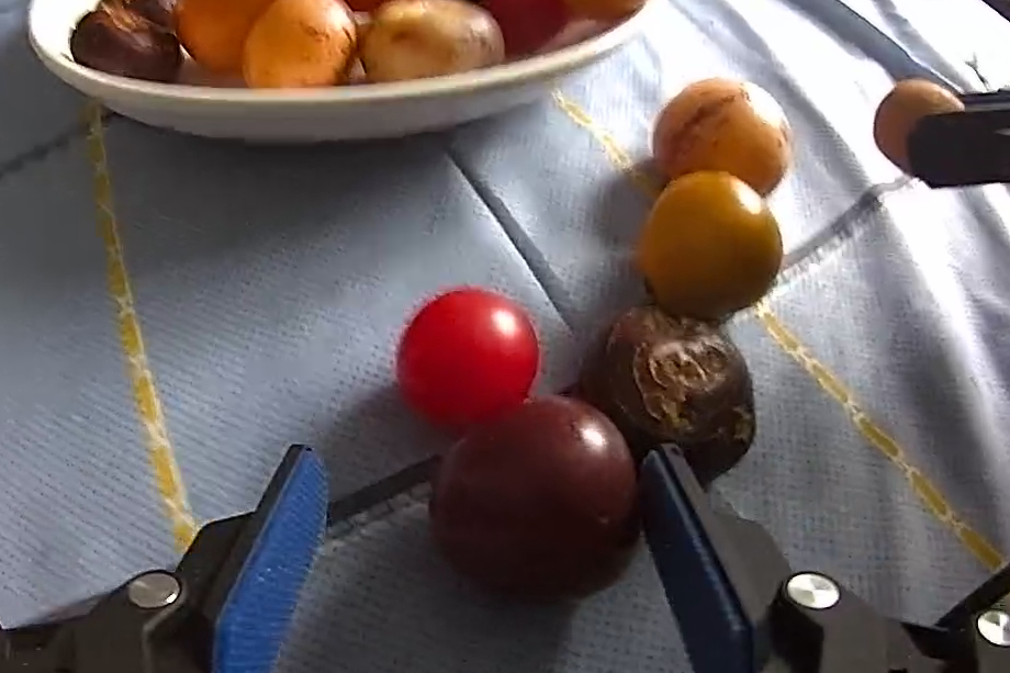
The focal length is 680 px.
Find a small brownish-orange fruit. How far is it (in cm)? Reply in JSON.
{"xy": [907, 109], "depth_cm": 13.7}
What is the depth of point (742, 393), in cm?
13.8
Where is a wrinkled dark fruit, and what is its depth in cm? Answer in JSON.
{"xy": [665, 377], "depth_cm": 13.7}
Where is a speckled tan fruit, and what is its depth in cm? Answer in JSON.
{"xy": [722, 133], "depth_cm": 18.3}
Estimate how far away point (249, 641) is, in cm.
7.3
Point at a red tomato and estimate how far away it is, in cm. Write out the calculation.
Location: (467, 356)
Edge pixels: (399, 385), (535, 329)
Apparent size = sqrt((535 - 399)**2 + (385 - 329)**2) = 147 px
Physical size ~ 3.1 cm
Depth = focal length * physical size / apparent size = 680 * 3.1 / 147 = 14.3 cm
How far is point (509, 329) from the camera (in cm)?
14.0
